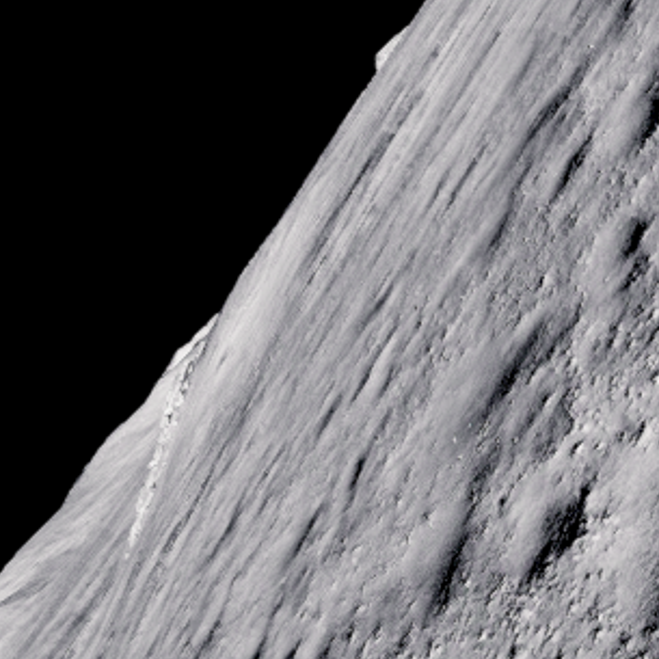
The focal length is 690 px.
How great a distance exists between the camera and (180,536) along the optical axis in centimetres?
1901

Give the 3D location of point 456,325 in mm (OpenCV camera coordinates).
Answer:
(1344, -10, 7747)

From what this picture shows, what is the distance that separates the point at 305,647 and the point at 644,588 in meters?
4.33

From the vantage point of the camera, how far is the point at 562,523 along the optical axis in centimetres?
424

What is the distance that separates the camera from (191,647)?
11.3 m

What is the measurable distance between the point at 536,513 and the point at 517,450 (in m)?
0.71

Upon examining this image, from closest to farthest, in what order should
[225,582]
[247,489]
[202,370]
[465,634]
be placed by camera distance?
[465,634] < [225,582] < [247,489] < [202,370]

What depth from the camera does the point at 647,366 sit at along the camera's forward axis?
4.37 m

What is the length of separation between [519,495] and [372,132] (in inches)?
842

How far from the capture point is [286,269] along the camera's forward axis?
2556 cm

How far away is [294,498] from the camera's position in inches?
398

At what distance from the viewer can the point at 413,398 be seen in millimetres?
7771

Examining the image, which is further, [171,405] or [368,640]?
[171,405]

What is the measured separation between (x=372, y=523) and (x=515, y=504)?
2418 millimetres

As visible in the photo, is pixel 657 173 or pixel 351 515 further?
pixel 351 515

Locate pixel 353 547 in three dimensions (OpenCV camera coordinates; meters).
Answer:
(0.23, 2.30, 7.09)

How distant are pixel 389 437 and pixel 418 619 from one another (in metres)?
2.83

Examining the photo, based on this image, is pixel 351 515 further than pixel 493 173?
No

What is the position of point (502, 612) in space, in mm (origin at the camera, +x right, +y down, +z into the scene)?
(1065, 1777, 4283)

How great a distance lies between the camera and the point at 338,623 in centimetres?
642

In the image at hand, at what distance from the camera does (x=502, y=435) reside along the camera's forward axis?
5506mm

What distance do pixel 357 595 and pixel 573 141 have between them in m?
4.97

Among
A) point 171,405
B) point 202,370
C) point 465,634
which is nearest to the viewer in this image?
point 465,634
